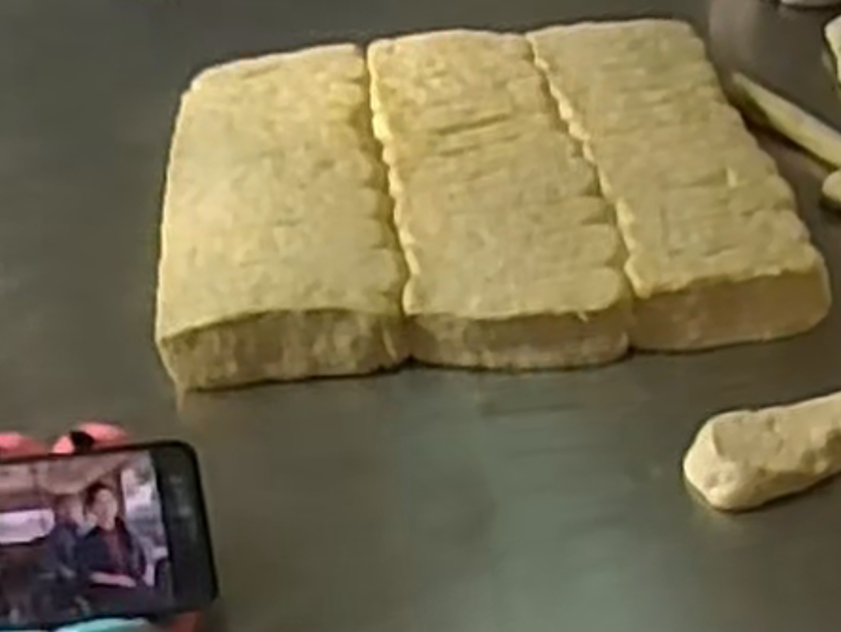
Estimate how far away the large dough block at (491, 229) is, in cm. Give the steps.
Edge pixels: (155, 292), (822, 254)
Real size ≈ 39.7 cm
Size in the image = √((822 - 155)² + (292 - 254)²) = 668 px
Focal length ≈ 1370 px
Distance from the camera = focal length · real size / size in the image = 1370 · 39.7 / 668 = 81.4 cm
